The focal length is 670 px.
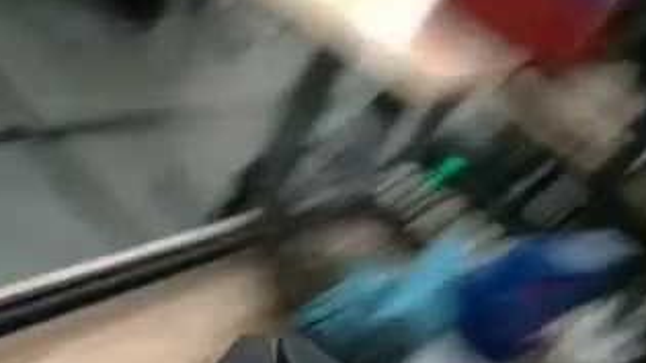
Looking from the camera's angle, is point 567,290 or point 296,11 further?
point 296,11

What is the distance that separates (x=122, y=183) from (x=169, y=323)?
1808 millimetres

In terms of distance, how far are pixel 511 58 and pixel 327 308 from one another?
1598mm

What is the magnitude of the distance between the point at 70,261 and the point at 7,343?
57.70 inches

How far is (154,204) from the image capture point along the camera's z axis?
7.386 feet

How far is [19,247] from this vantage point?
1.773 metres

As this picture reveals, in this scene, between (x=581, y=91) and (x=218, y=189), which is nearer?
(x=581, y=91)

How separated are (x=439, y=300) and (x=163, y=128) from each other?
7.521 feet

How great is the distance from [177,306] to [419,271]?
21.7cm

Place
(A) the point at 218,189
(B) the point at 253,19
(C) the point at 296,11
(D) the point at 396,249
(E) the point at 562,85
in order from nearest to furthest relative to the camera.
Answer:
(D) the point at 396,249
(C) the point at 296,11
(E) the point at 562,85
(A) the point at 218,189
(B) the point at 253,19

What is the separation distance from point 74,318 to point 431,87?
3.754 feet

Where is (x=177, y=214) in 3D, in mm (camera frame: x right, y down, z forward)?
(-506, 113, 2258)

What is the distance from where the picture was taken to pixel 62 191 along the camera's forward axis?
206.8 cm

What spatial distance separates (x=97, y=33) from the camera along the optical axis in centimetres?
317.1

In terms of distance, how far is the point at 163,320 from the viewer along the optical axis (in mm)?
541

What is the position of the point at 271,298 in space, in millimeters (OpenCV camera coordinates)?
(-50, 112, 630)

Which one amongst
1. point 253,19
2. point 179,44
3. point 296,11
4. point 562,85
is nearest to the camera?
point 296,11

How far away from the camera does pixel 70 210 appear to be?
2.011m

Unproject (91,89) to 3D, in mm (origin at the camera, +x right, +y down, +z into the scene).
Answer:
(-967, -387, 2709)

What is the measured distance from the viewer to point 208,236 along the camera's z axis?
2.093 feet

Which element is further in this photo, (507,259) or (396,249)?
(396,249)

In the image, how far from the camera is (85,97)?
2627 mm

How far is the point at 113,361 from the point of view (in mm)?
481
